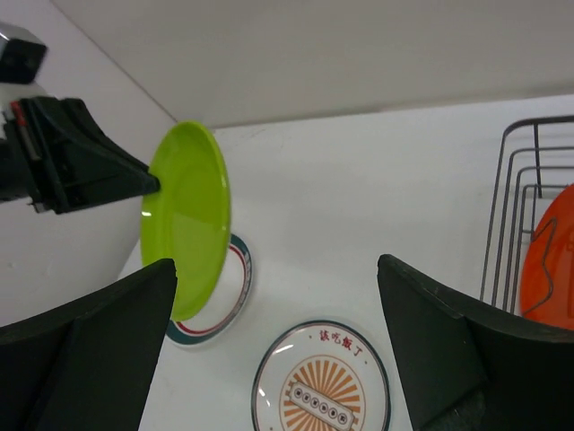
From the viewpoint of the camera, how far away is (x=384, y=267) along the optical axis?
0.139 metres

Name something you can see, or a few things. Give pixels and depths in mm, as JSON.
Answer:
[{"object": "green-and-red rimmed plate", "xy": [235, 286], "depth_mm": 571}, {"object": "sunburst plate", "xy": [322, 381], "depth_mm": 431}, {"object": "dish rack", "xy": [512, 180], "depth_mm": 447}, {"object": "orange plate", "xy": [552, 251], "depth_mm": 325}]

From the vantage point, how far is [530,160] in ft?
1.473

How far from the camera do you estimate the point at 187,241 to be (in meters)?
0.283

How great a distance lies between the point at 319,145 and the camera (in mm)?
650

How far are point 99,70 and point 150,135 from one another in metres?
0.169

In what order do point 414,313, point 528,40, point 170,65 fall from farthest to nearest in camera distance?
1. point 170,65
2. point 528,40
3. point 414,313

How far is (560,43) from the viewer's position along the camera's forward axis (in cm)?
43.1

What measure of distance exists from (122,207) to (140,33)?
1.198 ft

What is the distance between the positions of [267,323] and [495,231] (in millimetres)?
324

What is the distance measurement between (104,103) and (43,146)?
0.529 m

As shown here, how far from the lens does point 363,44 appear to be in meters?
0.523

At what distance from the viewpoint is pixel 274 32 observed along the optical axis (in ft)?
1.830

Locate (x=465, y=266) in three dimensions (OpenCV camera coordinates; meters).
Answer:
(0.212, 0.058, 0.421)

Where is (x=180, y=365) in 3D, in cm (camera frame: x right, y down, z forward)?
(-16.9, 23.1, 55.0)

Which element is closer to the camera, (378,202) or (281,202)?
(378,202)

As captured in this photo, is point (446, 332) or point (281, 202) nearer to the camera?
point (446, 332)

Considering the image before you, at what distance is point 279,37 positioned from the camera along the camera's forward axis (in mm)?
562
